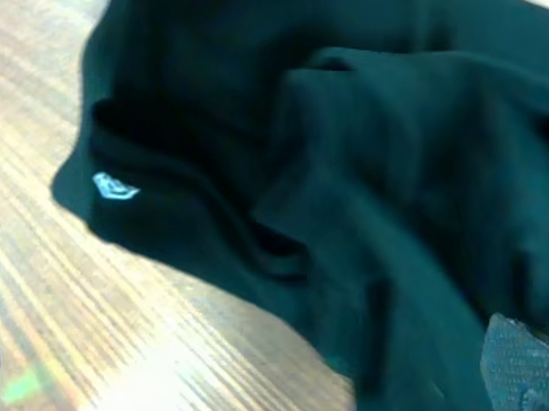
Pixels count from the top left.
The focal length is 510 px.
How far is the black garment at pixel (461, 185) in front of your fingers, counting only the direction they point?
Roughly 8.1 centimetres.
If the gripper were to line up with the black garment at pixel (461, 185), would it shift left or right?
From what I can see, right.
